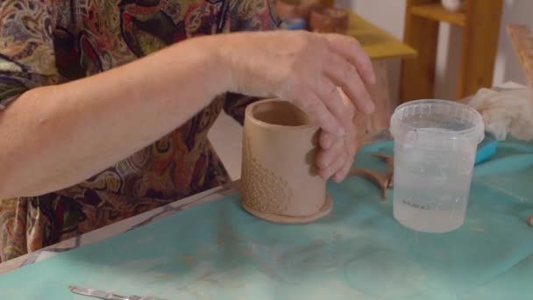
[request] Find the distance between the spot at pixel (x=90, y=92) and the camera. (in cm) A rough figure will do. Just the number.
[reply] 94
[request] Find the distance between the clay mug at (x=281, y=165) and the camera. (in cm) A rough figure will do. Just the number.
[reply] 102
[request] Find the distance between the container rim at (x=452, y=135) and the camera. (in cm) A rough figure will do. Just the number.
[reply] 101
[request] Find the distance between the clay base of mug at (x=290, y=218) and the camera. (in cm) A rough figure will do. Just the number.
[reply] 105
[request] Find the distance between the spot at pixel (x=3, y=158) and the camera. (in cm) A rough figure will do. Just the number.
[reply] 95
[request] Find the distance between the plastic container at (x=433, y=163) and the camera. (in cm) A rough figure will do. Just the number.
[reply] 103
